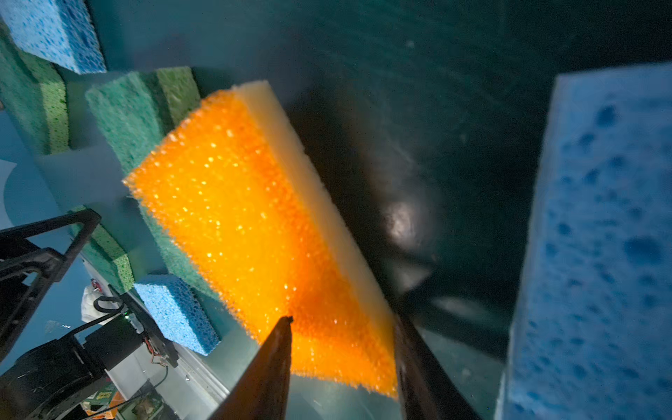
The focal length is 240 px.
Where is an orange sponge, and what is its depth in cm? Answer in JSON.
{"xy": [227, 184], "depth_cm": 7.9}
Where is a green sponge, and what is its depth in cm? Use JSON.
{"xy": [103, 252], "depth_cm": 29.9}
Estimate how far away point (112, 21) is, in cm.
12.9
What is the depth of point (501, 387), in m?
0.09
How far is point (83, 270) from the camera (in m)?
0.58
